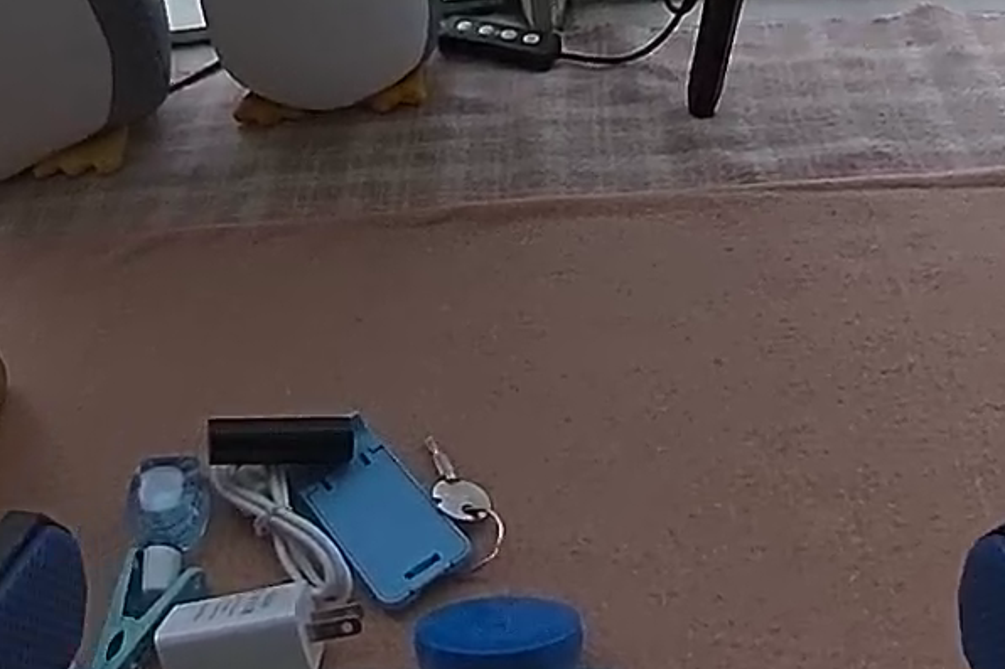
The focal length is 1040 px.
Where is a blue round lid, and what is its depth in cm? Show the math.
Location: (498, 639)
Endpoints: (413, 644), (584, 644)
Size in pixels = 584 - 413 = 171 px
Real size ≈ 4.8 cm
Distance from the camera = focal length * real size / size in pixels = 1040 * 4.8 / 171 = 29.2 cm
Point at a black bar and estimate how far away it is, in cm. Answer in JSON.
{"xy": [279, 445], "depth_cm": 35.4}
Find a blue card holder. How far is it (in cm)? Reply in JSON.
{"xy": [383, 529], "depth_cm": 34.3}
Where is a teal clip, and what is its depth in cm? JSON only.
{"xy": [135, 614], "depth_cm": 32.3}
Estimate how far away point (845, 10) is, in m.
0.571
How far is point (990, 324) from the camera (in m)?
0.383
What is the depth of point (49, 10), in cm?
49.0
